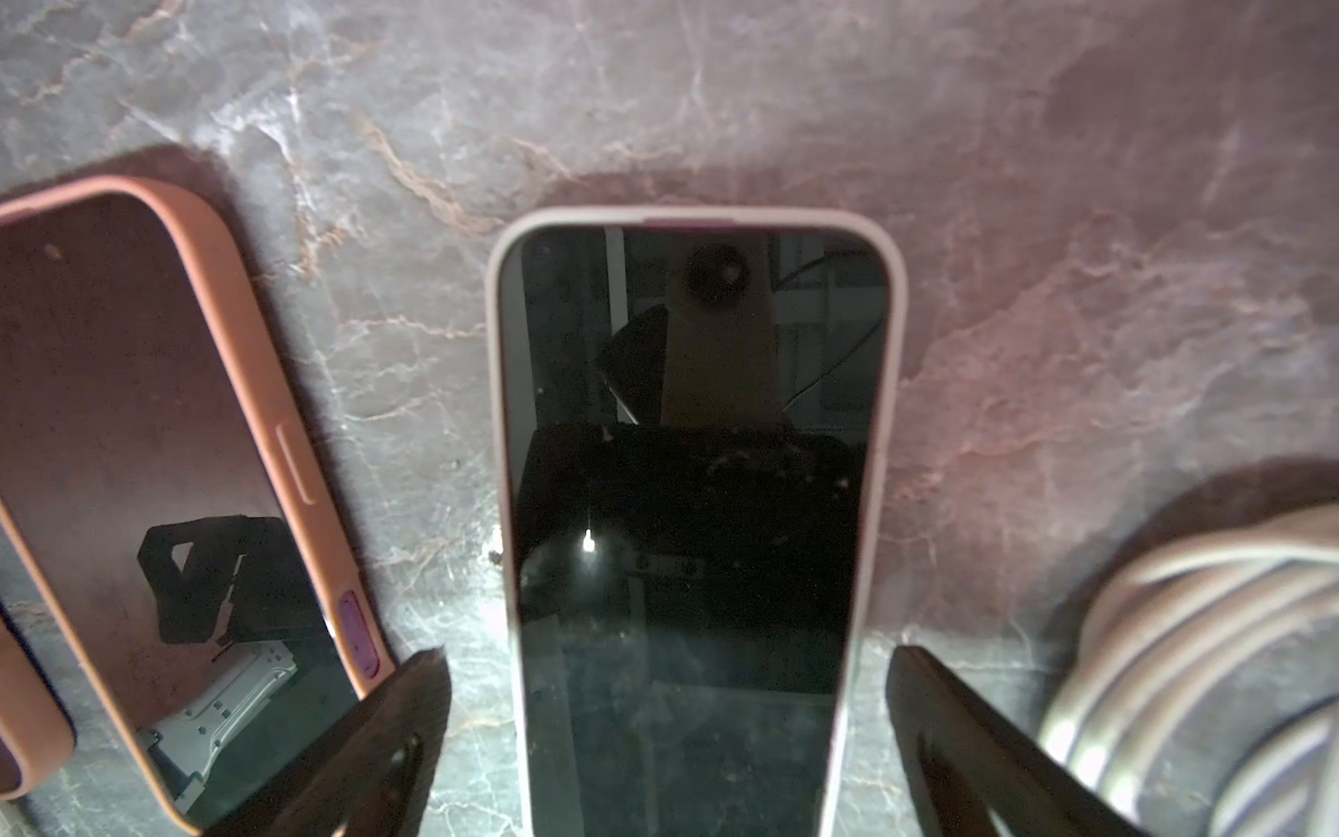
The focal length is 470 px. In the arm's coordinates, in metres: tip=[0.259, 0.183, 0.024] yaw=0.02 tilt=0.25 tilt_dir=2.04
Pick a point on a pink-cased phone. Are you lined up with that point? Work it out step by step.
Pink-cased phone: pixel (197, 231)
Going straight down, the gripper lands at: (668, 641)
Error right in the picture ≈ -0.094 m
Error up in the picture ≈ 0.082 m
Picture right, in the arm's axes = (cos(yaw), sin(yaw)) = (cos(0.02), sin(0.02)) = (1.000, 0.020)
Picture up, in the arm's axes = (-sin(yaw), cos(yaw)) = (-0.020, 1.000)
Move = error right * picture right + error up * picture up = -0.094 * (1.000, 0.020) + 0.082 * (-0.020, 1.000) = (-0.096, 0.080) m
Goal = tip + move = (0.259, 0.183) + (-0.096, 0.080) = (0.163, 0.263) m
Length of the move = sqrt((-0.096)^2 + 0.080^2) = 0.125 m
Lined up (within 0.02 m)? 0.125 >= 0.02, so no
